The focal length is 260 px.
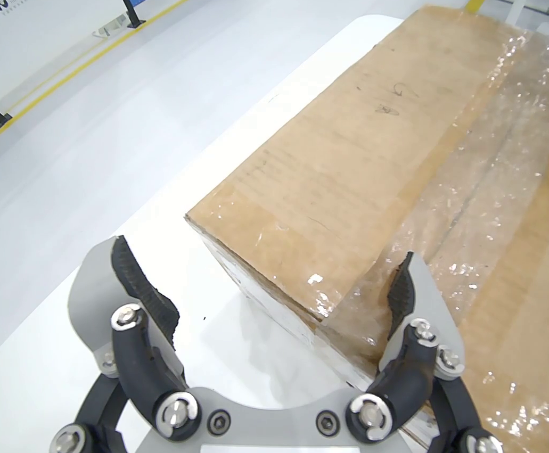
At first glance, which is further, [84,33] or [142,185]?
[84,33]

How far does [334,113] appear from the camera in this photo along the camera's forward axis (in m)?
0.176

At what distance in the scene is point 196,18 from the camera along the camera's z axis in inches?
86.08

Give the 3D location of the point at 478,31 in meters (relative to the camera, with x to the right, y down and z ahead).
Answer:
(0.173, -0.166, 0.211)

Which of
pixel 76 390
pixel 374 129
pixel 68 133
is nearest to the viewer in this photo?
pixel 374 129

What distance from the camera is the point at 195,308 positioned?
28.2 cm

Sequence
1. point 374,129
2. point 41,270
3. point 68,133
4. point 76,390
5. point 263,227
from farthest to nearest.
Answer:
point 68,133 > point 41,270 > point 76,390 > point 374,129 > point 263,227

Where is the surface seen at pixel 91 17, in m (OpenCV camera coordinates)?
(-1.504, -1.722, 2.040)

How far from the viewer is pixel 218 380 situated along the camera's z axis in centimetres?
24.1

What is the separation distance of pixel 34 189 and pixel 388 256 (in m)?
1.932

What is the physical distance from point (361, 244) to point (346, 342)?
4.9cm

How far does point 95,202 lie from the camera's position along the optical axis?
128.3cm

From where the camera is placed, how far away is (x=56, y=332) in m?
0.284

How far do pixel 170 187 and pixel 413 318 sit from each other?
1.222 feet

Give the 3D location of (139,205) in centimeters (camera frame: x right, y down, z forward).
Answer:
(-66.1, -10.5, 123.8)

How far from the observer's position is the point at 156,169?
4.402ft

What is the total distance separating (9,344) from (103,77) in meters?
2.282

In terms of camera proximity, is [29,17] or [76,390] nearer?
[76,390]

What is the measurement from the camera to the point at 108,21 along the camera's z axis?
2.158m

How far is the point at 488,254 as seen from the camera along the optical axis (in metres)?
0.120

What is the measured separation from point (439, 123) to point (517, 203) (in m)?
0.066

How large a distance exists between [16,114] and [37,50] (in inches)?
20.47
